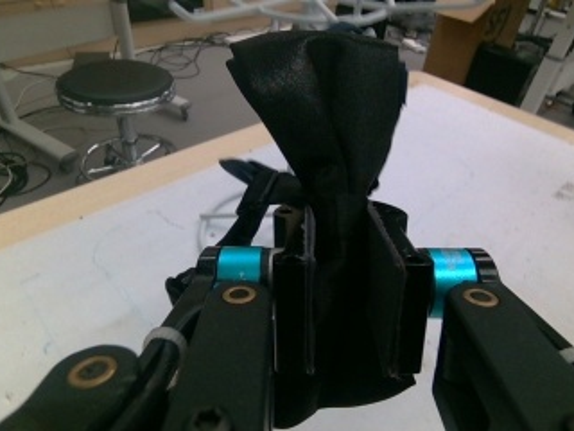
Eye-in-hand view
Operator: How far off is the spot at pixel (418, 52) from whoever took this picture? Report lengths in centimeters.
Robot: 296.0 centimeters
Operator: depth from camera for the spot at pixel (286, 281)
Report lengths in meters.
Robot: 0.077 meters
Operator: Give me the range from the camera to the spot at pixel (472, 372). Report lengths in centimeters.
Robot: 6.0 centimeters
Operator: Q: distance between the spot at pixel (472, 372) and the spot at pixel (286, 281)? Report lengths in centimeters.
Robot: 3.6 centimeters
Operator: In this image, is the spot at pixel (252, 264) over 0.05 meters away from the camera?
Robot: Yes
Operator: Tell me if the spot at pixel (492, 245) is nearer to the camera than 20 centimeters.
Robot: No
